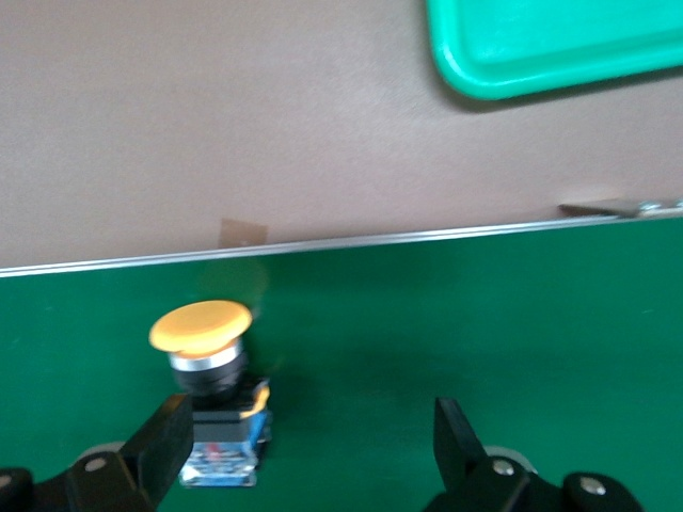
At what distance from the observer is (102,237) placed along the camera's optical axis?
0.861 feet

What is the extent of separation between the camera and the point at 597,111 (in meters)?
0.227

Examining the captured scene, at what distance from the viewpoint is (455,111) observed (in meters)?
0.233

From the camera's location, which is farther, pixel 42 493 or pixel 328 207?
pixel 328 207

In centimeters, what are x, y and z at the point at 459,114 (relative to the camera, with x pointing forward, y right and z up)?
(23.3, 6.5, 8.1)

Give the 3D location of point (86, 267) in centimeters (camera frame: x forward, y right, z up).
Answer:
(19.2, -12.0, -0.4)

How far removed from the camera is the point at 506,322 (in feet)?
0.592

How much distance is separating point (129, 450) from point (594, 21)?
0.283m

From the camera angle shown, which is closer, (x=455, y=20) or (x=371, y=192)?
(x=455, y=20)

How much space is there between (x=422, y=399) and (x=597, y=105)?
18.7 centimetres

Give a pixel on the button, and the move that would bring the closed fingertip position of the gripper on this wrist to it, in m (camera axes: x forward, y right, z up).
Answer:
[208,369], offset (0.011, -0.047, 0.012)

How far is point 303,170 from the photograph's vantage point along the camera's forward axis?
246 millimetres

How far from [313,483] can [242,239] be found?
142mm

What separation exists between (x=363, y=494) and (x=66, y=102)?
27.8cm

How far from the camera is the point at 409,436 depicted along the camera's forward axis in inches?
7.58

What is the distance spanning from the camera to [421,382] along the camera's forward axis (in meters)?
0.188

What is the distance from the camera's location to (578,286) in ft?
0.577

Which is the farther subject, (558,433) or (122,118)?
(122,118)
